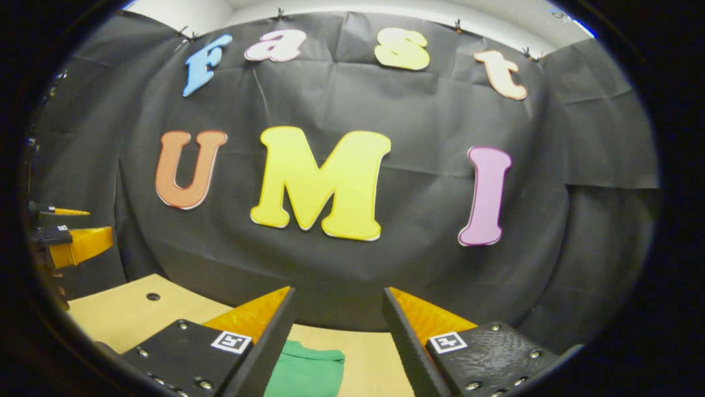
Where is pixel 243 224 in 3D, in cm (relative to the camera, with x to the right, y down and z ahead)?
(-30.2, 8.4, 53.7)

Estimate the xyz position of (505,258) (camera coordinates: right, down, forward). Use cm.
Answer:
(46.9, 20.6, 50.3)

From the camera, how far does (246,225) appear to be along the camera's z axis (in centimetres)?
53.7

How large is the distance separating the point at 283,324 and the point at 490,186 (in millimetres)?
607

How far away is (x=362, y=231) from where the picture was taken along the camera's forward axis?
525 mm

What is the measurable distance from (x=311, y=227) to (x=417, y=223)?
26.8 centimetres

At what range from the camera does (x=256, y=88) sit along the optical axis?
21.93 inches

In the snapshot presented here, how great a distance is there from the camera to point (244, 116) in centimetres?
55.4

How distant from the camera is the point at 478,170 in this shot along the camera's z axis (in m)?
0.52

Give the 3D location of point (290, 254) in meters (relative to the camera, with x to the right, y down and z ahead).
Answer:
(-0.161, 0.169, 0.528)

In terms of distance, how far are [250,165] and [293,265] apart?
1.102ft

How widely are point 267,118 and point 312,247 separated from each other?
0.44 m

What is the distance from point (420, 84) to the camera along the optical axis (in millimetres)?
564

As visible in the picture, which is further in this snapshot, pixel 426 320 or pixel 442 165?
pixel 442 165

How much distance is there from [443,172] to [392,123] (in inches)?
7.93

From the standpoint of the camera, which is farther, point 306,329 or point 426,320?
point 306,329

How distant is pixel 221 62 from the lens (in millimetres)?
565

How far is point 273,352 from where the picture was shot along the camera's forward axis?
0.07 meters

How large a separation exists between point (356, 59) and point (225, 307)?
1036 mm

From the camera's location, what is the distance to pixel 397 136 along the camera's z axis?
1.784 ft

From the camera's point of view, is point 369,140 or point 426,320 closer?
point 426,320
